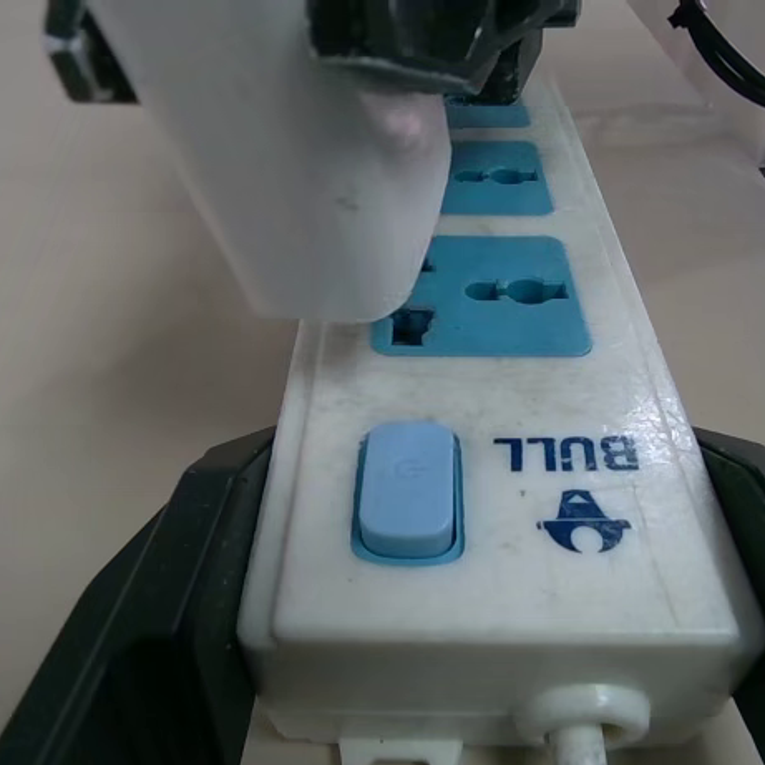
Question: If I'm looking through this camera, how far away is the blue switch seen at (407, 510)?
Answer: 7.4 centimeters

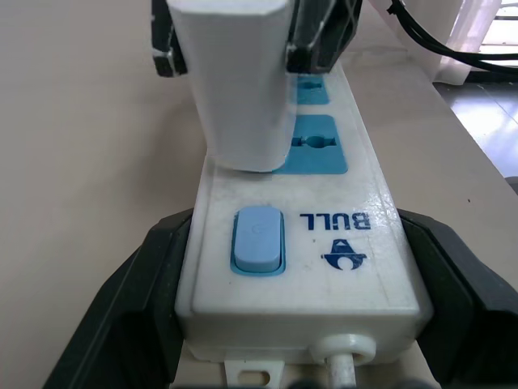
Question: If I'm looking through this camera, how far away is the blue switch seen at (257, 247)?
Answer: 7.6 centimeters

